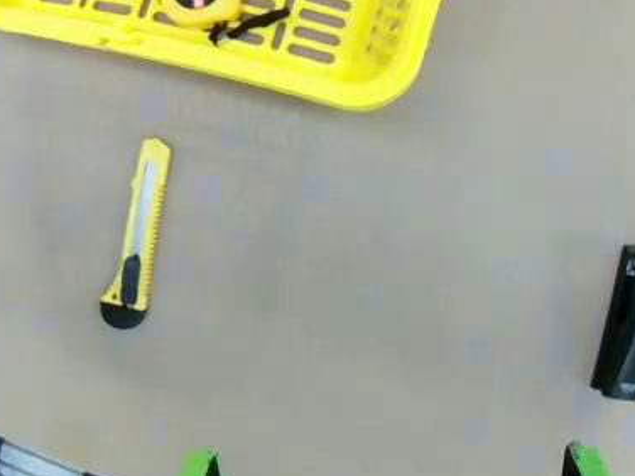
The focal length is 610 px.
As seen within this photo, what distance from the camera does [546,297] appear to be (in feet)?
1.469

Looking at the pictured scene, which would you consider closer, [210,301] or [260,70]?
[260,70]

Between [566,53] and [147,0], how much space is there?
322mm

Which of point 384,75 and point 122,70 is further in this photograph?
point 122,70

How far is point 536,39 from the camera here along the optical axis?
0.430 meters

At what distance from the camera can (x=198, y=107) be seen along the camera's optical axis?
44.7 cm

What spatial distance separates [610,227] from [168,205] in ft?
1.114

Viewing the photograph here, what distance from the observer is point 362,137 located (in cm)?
44.4

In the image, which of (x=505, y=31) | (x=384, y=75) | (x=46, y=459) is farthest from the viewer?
(x=46, y=459)

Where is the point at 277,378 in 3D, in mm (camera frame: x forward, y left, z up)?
(463, 31, -107)

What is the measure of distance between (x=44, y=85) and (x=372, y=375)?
0.346 m

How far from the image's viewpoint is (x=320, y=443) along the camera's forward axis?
1.529ft

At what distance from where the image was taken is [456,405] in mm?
458

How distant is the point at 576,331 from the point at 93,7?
456 millimetres

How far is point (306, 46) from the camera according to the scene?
43.4cm

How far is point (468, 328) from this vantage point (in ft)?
1.484

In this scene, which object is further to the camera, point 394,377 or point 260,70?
point 394,377

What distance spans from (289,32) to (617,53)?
9.95 inches

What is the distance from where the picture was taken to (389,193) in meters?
0.446

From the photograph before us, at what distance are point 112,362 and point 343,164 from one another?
0.239m

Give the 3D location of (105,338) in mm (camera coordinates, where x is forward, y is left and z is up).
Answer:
(467, 170, -77)

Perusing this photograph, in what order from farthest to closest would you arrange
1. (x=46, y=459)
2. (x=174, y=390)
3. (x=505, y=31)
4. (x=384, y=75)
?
(x=46, y=459), (x=174, y=390), (x=505, y=31), (x=384, y=75)

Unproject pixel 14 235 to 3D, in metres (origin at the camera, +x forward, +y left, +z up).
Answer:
(0.463, 0.249, 0.005)
